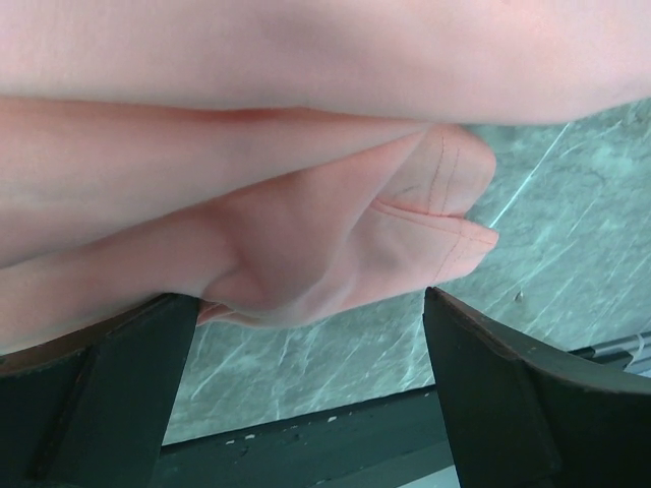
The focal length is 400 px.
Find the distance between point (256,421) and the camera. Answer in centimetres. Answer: Depth: 21.2 centimetres.
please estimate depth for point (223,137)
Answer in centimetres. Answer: Estimated at 11.4 centimetres.
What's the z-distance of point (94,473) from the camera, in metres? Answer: 0.085 metres from the camera.
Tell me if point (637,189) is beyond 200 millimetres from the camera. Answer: yes
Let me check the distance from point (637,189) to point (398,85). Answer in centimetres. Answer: About 24.3 centimetres.
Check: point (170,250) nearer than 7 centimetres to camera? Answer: no
